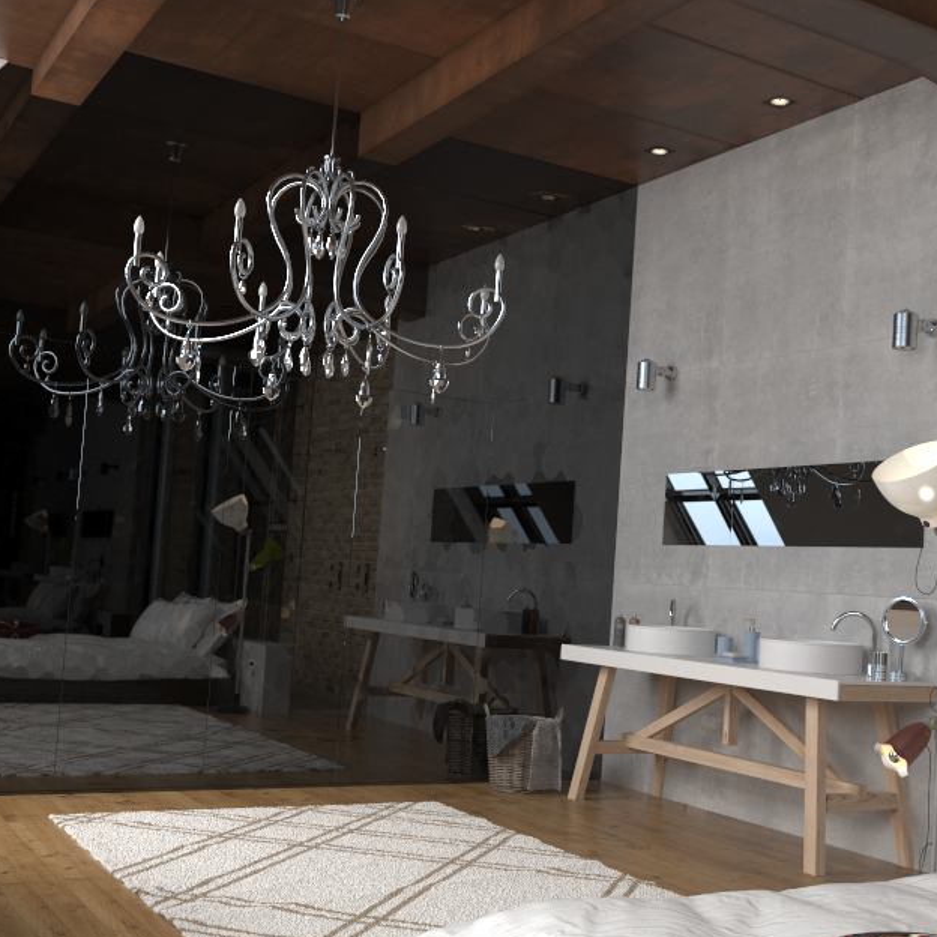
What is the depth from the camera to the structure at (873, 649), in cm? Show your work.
Opposite edges: (830, 623), (873, 677)
Actual span across the view ≈ 29.2 cm
Span in pixels = √((873 − 830)² + (677 − 623)²) = 69 px
Focal length ≈ 1330 px
Distance from the camera = focal length × actual span ÷ span in pixels = 1330 × 29.2 ÷ 69 = 562.8 cm
